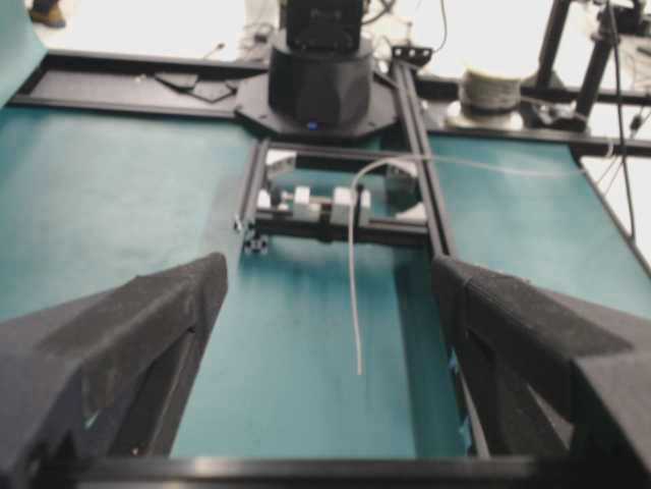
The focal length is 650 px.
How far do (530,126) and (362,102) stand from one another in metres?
0.223

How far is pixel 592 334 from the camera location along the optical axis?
0.329 ft

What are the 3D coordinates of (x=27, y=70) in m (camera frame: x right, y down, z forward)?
(-0.375, -0.221, 0.844)

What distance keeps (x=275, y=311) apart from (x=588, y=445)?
0.433 m

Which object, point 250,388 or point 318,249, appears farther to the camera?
point 318,249

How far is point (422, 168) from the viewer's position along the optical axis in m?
0.656

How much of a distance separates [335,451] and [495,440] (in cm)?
30.1

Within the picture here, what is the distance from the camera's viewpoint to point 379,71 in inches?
34.15

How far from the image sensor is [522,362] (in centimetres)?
11.0

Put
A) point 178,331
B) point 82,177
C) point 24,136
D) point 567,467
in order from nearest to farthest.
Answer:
point 567,467, point 178,331, point 82,177, point 24,136

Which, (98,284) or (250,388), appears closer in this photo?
(250,388)

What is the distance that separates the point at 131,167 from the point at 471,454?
0.463 meters

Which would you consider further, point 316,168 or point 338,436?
point 316,168

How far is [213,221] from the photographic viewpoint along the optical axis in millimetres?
614

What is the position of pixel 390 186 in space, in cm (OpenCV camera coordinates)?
(8.0, -5.6, 68.6)

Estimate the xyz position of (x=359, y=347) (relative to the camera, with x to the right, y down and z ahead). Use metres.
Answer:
(0.034, 0.081, 0.488)

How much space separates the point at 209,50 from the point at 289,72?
205.0 cm

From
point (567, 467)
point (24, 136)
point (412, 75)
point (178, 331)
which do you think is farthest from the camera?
point (412, 75)

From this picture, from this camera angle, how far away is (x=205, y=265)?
14.8 centimetres

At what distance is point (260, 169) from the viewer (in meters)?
0.637

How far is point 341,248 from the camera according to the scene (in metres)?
0.592

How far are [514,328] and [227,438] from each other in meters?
0.332

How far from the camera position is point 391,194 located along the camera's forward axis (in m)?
0.674
